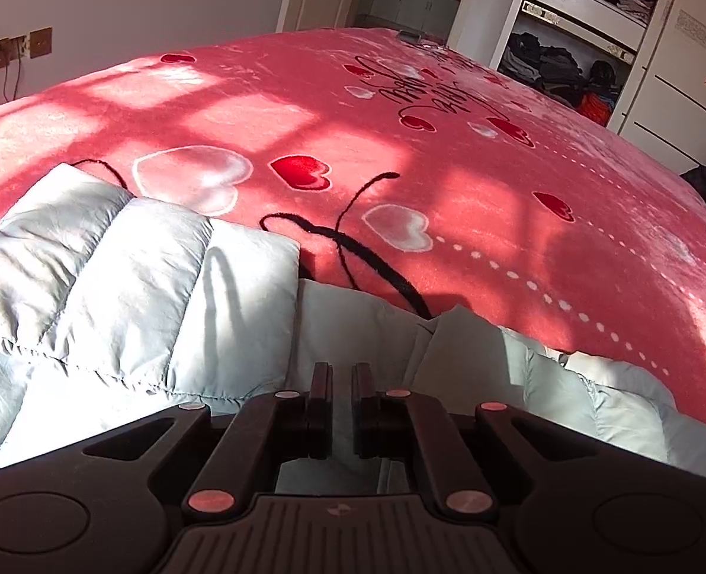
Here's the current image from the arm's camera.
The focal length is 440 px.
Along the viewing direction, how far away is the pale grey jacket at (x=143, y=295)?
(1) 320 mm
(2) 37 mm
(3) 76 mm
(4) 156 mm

4

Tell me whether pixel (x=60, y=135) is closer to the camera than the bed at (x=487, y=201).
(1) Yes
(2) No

1

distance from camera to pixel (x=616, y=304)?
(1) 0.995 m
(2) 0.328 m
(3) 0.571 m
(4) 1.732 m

2

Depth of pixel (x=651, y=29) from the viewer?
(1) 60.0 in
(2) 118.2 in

1

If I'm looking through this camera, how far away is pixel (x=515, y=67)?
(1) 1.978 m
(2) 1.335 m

1

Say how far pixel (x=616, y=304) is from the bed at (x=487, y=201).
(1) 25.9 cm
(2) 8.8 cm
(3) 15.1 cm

3

